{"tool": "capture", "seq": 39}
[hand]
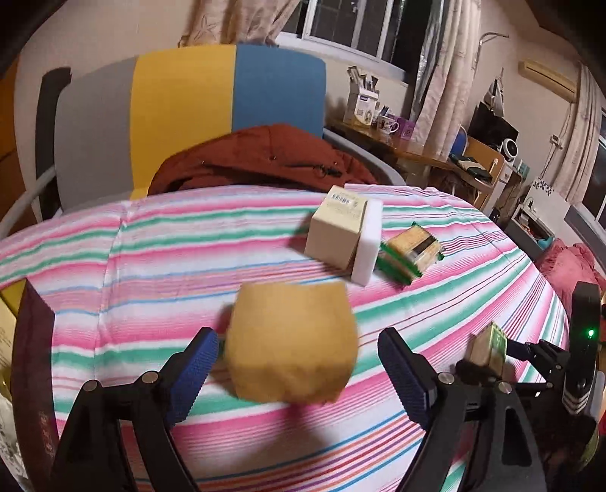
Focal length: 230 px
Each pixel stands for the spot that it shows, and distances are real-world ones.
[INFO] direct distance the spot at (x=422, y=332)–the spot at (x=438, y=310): 47 millimetres
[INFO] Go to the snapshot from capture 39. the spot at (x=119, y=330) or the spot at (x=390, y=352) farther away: the spot at (x=119, y=330)
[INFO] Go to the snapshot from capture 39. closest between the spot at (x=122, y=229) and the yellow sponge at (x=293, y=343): the yellow sponge at (x=293, y=343)
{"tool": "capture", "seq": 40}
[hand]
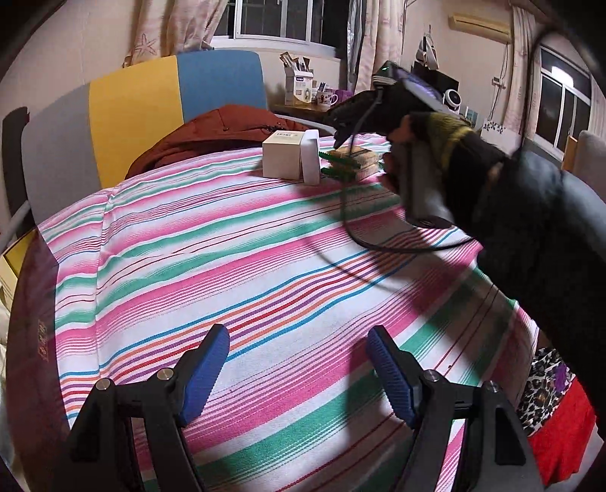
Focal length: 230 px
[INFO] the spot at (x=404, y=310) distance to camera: 146 millimetres
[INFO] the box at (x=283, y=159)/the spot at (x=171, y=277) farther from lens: the box at (x=283, y=159)
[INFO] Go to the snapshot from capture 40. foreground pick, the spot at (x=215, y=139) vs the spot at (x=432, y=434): the spot at (x=432, y=434)
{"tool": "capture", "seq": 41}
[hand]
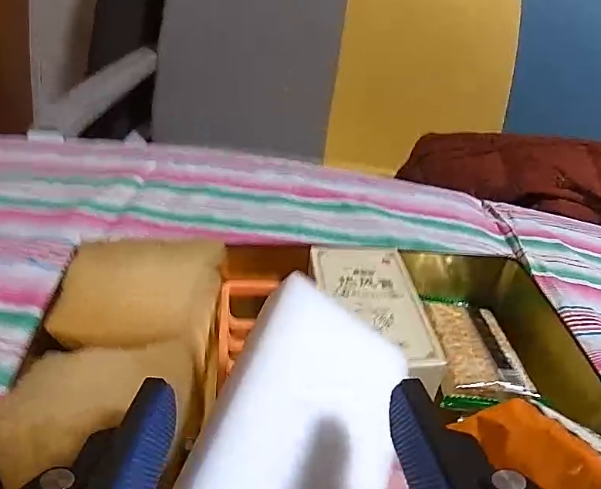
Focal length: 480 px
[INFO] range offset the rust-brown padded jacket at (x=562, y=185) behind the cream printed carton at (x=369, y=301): 289 millimetres
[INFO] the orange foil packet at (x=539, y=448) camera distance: 148 millimetres
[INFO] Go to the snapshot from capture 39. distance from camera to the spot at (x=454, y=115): 1055 millimetres
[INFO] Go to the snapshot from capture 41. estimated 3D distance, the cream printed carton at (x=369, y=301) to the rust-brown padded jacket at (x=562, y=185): 420 millimetres
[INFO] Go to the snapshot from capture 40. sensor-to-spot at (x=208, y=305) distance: 140 millimetres
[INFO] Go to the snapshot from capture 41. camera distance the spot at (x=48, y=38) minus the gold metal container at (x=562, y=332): 920 millimetres
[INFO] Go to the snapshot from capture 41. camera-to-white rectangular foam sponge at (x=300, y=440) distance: 125 millimetres
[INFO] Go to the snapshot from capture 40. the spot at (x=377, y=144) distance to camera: 503 millimetres
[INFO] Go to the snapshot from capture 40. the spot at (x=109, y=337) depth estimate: 113 millimetres
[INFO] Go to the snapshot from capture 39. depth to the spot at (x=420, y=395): 63 millimetres
